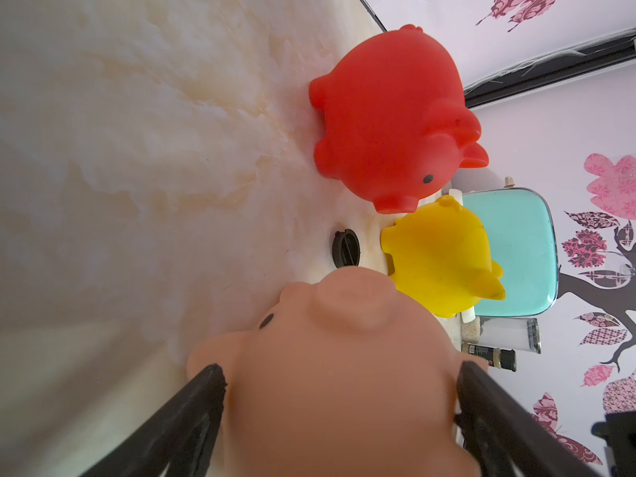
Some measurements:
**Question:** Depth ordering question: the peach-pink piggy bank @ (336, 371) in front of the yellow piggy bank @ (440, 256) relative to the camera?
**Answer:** yep

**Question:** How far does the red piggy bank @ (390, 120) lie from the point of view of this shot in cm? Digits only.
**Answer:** 16.0

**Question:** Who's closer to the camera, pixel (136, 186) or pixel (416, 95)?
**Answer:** pixel (136, 186)

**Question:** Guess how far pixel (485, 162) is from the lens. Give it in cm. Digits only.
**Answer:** 18.9

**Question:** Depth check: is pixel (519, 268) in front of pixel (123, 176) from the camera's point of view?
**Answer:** nope

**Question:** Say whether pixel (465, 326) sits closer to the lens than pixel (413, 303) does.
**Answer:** nope

